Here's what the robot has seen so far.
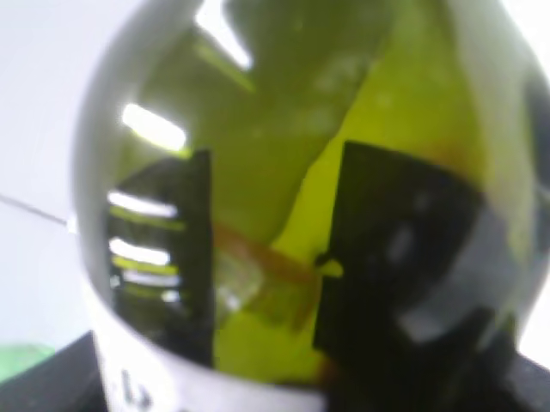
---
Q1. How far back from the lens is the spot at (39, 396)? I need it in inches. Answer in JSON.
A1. {"result_in": 2.5}

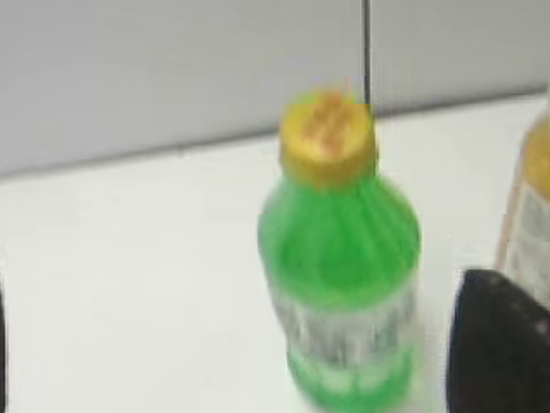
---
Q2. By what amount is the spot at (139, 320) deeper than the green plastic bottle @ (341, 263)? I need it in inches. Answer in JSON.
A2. {"result_in": 7.7}

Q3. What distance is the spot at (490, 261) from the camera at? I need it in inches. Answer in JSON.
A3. {"result_in": 20.0}

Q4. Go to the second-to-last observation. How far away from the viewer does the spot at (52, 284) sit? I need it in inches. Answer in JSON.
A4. {"result_in": 14.2}

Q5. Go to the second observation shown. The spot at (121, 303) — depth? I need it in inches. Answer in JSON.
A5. {"result_in": 20.5}

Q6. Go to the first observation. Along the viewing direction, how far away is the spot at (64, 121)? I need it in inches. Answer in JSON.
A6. {"result_in": 14.6}

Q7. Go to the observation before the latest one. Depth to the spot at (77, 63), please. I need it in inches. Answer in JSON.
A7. {"result_in": 14.3}

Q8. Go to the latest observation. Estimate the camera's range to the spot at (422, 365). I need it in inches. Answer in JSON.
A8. {"result_in": 18.9}

